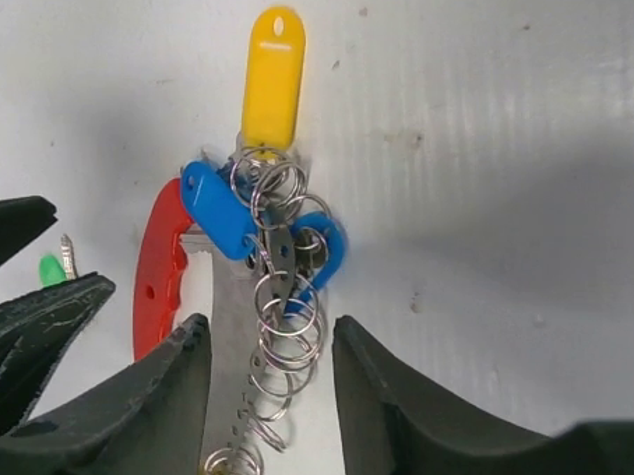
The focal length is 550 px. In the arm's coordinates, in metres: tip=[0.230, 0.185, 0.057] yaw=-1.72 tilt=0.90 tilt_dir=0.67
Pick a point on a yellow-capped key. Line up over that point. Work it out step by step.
Yellow-capped key: at (277, 52)
Where the gripper would land: (358, 287)
Error right in the picture ≈ -0.034 m
Error up in the picture ≈ 0.074 m
Picture right, in the arm's axes = (cos(yaw), sin(yaw)) = (cos(-1.72), sin(-1.72)) = (-0.149, -0.989)
Picture up, in the arm's axes = (-sin(yaw), cos(yaw)) = (0.989, -0.149)
Move = error right × picture right + error up × picture up = -0.034 × (-0.149, -0.989) + 0.074 × (0.989, -0.149) = (0.078, 0.023) m
New position = tip + move = (0.230, 0.185) + (0.078, 0.023) = (0.308, 0.208) m
Length of the move = √(0.078² + 0.023²) = 0.081 m
Lined up already (within 0.02 m)? 0.081 ≥ 0.02, so no
